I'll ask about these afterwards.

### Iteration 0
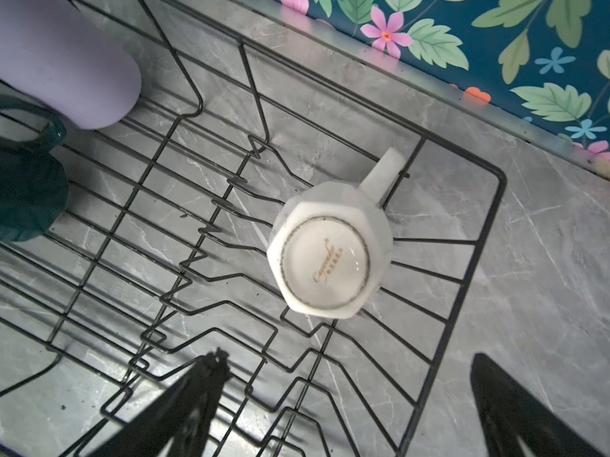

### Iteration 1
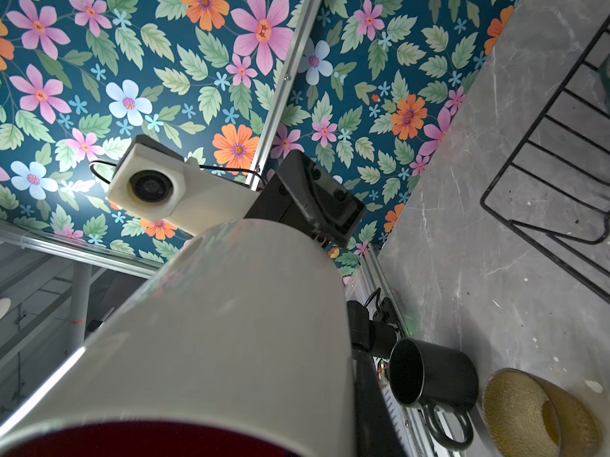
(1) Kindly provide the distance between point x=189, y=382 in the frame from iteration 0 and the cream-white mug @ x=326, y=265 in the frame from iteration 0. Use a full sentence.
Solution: Going straight from point x=189, y=382 in the frame from iteration 0 to the cream-white mug @ x=326, y=265 in the frame from iteration 0 covers 7.3 centimetres.

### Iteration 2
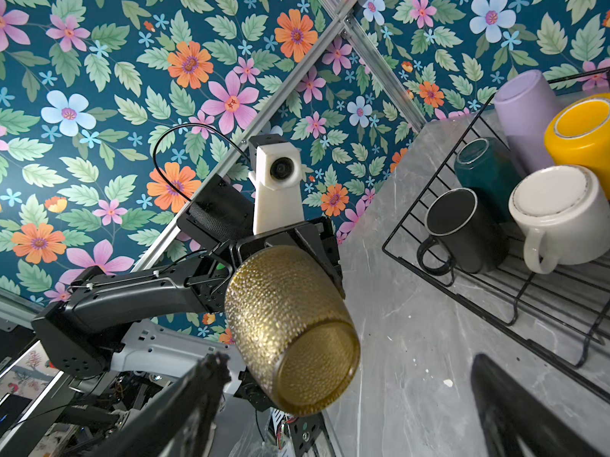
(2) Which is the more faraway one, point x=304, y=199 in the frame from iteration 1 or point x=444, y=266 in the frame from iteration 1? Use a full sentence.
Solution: Given point x=304, y=199 in the frame from iteration 1 and point x=444, y=266 in the frame from iteration 1, the farther one from the lens is point x=444, y=266 in the frame from iteration 1.
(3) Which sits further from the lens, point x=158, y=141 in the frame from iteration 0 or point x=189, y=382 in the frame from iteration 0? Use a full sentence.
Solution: Of point x=189, y=382 in the frame from iteration 0 and point x=158, y=141 in the frame from iteration 0, the one sitting further away is point x=158, y=141 in the frame from iteration 0.
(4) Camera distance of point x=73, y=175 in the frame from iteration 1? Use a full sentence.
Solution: The distance from the camera to point x=73, y=175 in the frame from iteration 1 is 70.5 centimetres.
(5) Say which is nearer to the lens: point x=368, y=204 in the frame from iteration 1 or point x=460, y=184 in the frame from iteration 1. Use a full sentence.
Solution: Comparing point x=368, y=204 in the frame from iteration 1 with point x=460, y=184 in the frame from iteration 1, the nearer to the camera is point x=460, y=184 in the frame from iteration 1.
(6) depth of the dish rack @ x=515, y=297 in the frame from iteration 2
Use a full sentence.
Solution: Relative to the camera, the dish rack @ x=515, y=297 in the frame from iteration 2 sits at a depth of 29.9 centimetres.
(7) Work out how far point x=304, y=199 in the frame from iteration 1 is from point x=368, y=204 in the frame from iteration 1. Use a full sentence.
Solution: Taking depth into account, point x=304, y=199 in the frame from iteration 1 and point x=368, y=204 in the frame from iteration 1 are 63.3 centimetres apart.
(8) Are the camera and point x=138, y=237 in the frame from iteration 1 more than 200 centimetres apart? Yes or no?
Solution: No
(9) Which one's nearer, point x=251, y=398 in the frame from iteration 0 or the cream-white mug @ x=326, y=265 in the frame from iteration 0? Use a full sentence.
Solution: Measured from the camera, the closer of point x=251, y=398 in the frame from iteration 0 and the cream-white mug @ x=326, y=265 in the frame from iteration 0 is the cream-white mug @ x=326, y=265 in the frame from iteration 0.
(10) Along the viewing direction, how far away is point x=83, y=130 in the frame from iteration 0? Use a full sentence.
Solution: The camera depth at point x=83, y=130 in the frame from iteration 0 is 30.3 centimetres.
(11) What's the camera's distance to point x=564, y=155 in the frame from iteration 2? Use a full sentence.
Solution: The camera sees point x=564, y=155 in the frame from iteration 2 at a depth of 24.9 centimetres.
